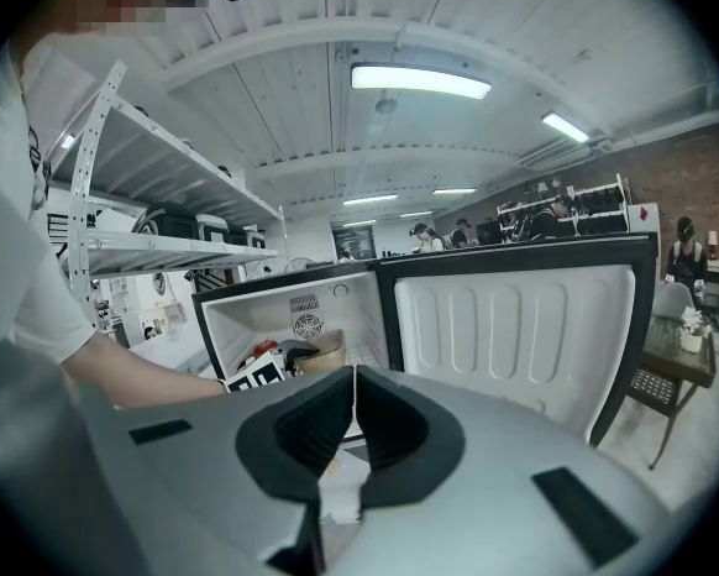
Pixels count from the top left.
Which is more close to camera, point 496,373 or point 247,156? Point 496,373.
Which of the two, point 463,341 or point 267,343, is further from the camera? Point 267,343.
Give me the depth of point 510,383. 0.225 m.
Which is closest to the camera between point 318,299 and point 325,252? Point 318,299.
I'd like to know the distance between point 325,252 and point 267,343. 4.449 m.
